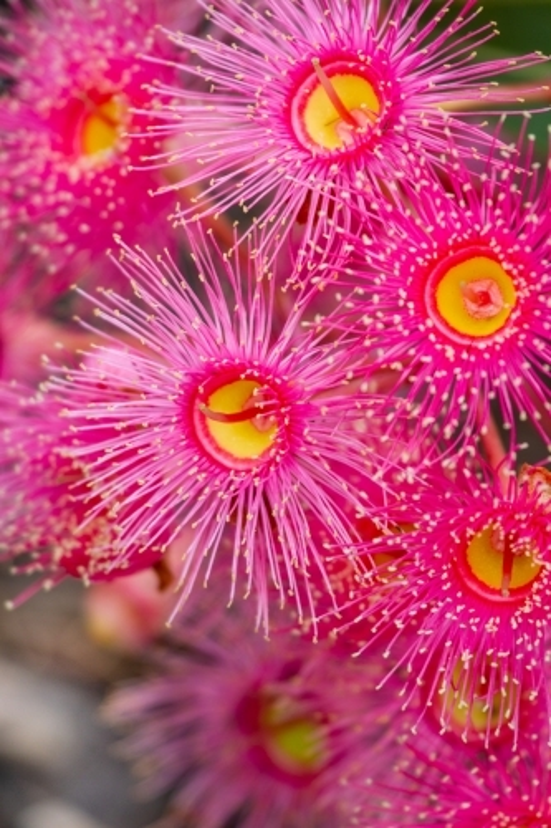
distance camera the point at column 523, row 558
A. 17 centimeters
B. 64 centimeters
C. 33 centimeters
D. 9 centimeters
A

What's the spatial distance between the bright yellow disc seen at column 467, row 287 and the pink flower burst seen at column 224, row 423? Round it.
3 centimeters

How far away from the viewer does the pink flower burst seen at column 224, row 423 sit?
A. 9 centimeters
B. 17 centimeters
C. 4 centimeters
B

